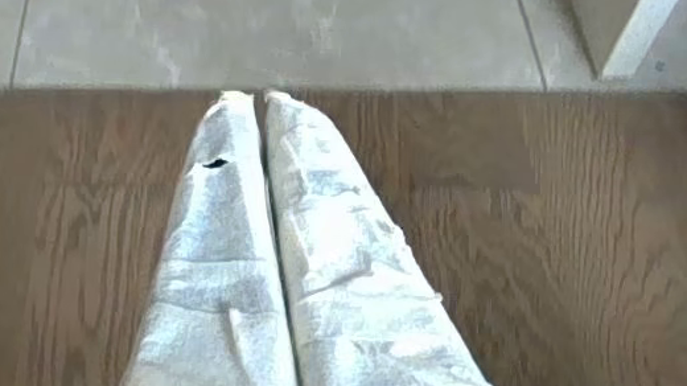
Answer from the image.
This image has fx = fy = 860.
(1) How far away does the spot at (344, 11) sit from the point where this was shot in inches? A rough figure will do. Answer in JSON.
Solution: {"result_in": 42}
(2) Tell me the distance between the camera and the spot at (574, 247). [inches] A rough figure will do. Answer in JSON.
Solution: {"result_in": 36}
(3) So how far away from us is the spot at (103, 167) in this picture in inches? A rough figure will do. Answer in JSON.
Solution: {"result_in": 35}
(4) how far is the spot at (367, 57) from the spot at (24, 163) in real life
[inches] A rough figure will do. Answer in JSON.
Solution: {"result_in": 16}
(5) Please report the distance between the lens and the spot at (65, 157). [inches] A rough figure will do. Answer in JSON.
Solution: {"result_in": 35}
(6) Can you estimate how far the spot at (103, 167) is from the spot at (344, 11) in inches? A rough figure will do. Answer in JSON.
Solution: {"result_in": 14}
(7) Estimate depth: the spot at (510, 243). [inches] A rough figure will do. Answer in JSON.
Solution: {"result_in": 36}
